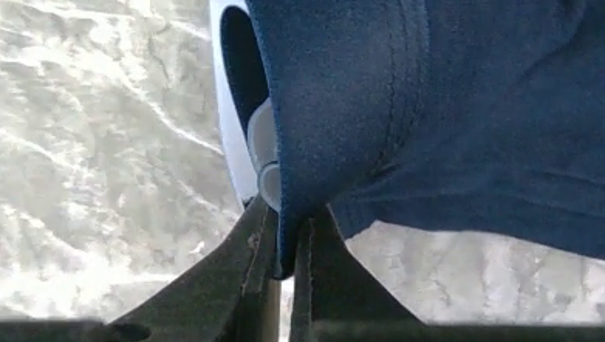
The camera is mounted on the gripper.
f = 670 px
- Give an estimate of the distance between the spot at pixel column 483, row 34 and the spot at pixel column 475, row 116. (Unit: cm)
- My estimate is 2.2 cm.
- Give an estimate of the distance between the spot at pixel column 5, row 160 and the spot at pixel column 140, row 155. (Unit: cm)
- My estimate is 4.1 cm.
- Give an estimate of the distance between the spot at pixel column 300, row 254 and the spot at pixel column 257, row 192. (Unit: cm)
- My estimate is 4.4 cm.
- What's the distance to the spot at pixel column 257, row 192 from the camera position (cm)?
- Approximately 15.1 cm.
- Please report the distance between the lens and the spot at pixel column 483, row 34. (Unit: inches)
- Looks like 5.0 in.
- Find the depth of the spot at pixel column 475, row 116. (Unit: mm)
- The camera is 143 mm from the spot at pixel column 475, row 116.
